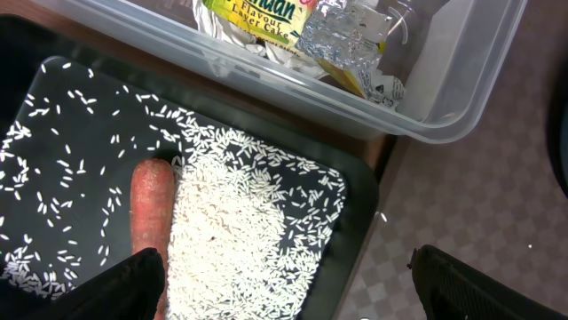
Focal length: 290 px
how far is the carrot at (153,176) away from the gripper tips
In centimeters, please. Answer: The distance separating the carrot at (153,176) from the fingertips is 12.7 centimeters.
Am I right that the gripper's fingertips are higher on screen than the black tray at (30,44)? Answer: No.
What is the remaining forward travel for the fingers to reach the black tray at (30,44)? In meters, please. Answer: The approach-axis offset between the TCP and the black tray at (30,44) is 0.150 meters.
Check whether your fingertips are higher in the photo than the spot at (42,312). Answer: Yes.
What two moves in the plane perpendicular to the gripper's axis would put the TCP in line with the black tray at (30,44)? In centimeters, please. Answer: To line the gripper up with the black tray at (30,44) in its own frame, it should move 18.3 centimeters to the left and 5.7 centimeters up.
